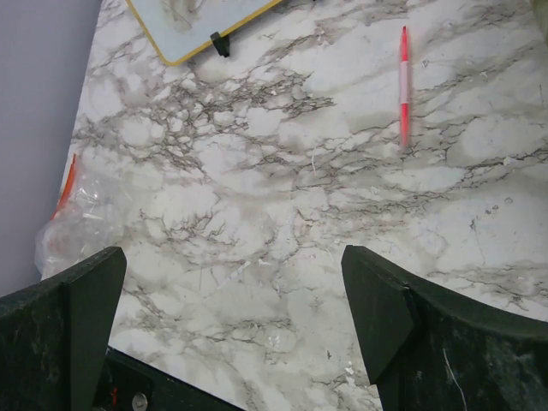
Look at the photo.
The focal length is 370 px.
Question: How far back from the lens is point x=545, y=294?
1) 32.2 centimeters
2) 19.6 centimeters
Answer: 1)

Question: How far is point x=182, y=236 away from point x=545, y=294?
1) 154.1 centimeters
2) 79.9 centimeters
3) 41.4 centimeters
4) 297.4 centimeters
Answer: 3)

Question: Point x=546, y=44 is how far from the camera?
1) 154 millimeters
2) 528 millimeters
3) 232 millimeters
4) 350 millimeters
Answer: 4)

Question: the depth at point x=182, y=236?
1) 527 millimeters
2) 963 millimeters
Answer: 1)

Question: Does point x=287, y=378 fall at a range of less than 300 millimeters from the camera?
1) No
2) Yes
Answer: 1)

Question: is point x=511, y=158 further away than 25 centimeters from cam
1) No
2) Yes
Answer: 2)

